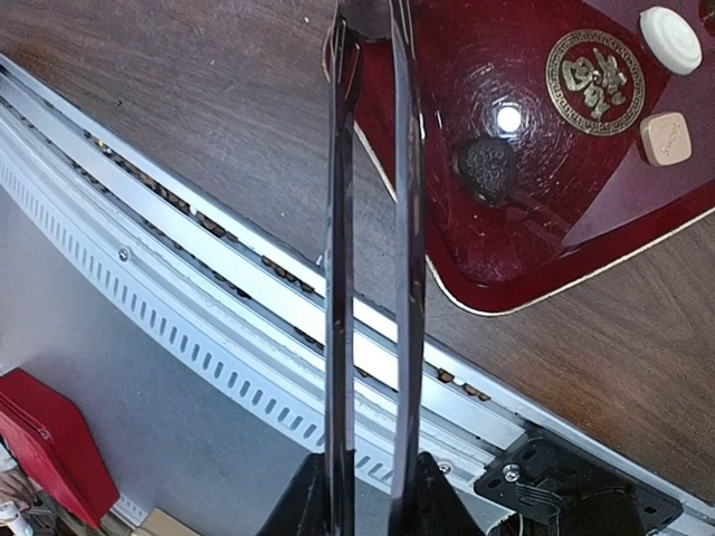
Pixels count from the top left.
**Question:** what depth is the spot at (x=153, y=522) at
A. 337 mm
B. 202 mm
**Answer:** A. 337 mm

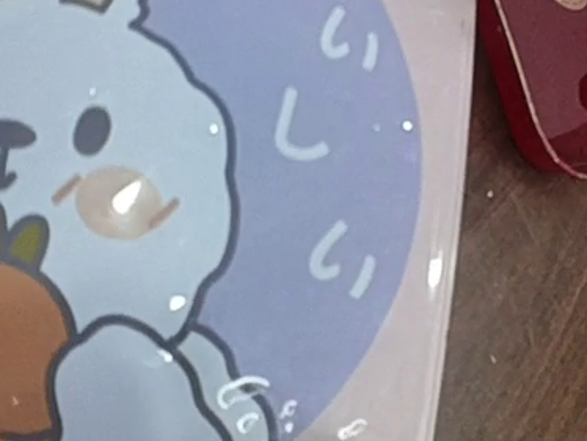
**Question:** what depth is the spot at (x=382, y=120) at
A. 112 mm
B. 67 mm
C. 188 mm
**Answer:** A. 112 mm

